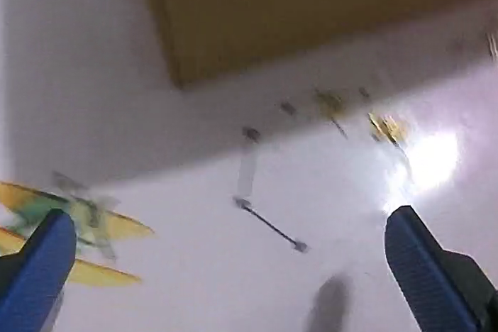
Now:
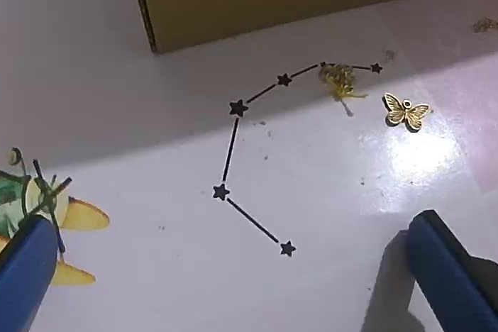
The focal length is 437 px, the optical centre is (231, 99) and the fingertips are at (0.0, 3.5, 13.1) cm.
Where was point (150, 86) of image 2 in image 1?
[175, 116]
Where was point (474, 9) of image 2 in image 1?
[449, 31]
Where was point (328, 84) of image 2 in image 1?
[322, 107]
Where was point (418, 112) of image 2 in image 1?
[399, 126]
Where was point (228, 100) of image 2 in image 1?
[241, 126]
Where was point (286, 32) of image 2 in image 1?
[287, 63]
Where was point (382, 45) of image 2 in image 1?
[369, 70]
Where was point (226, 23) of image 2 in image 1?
[236, 61]
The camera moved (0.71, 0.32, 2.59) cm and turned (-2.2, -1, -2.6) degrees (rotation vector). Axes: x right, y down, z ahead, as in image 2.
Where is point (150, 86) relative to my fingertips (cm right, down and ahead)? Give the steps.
In image 1: (175, 116)
Lens distortion: small
With the camera's turn undone = (175, 116) rotated by (2.2, 1, 2.6) degrees = (182, 97)
Parallax in x = 182 - 150 = 32 px
Pixels from centre = 182 - 231 = -49 px
Depth = (focal length · move right - pixels from centre · move ahead) / parallax = (437 · 0.71 - (-49) · 2.59) / 32 = (310.27 - (-126.91)) / 32 = 437.18 / 32 = 13.7 cm
Right of the camera = (x - centre x) · depth / focal length = (150 - 231) · 13.7 / 437 = -2.5 cm
Down from the camera = (y - centre y) · depth / focal length = (86 - 99) · 13.7 / 437 = -0.4 cm
Offset = (right, down, depth) - fingertips = (-2.5, -0.4, 13.7) - (0.0, 3.5, 13.1) = (-2.5, -3.9, 0.6) cm
Between the fingers? no
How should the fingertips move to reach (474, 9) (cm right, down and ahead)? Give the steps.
In image 1: (449, 31)
Lens distortion: too large to triangulate
Depth by eye ≈ 15.8 cm
Right of the camera ≈ 10.0 cm
Down from the camera ≈ -3.7 cm
Offset = (right, down, depth) - fingertips = (10.0, -3.7, 15.8) - (0.0, 3.5, 13.1) = (10.0, -7.2, 2.7) cm
Between the fingers? no
